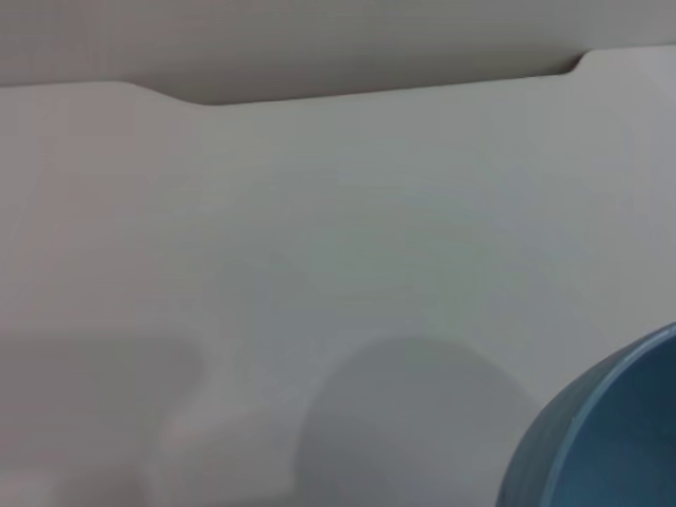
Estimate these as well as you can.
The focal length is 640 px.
Between the point at [153, 409] and the point at [334, 195], which is nearer the lens? Reply in plain English.
Answer: It looks like the point at [153, 409] is nearer.
Between the point at [156, 149] and the point at [40, 457], which is nearer the lens? Reply in plain English.
Answer: It looks like the point at [40, 457] is nearer.
How far off is the point at [362, 330] from whoever took this picture? Reply in plain English.
Answer: I'd say 13.3 inches.
